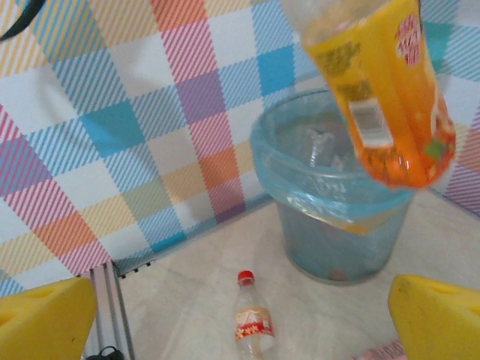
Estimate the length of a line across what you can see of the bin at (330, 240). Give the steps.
True span ~ 34.7 cm
Edge pixels: (259, 116), (386, 264)
Apparent span = sqrt((386 - 259)**2 + (264 - 116)**2) = 195 px
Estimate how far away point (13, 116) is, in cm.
44.8
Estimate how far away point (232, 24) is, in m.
0.526
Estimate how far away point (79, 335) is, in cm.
8.5
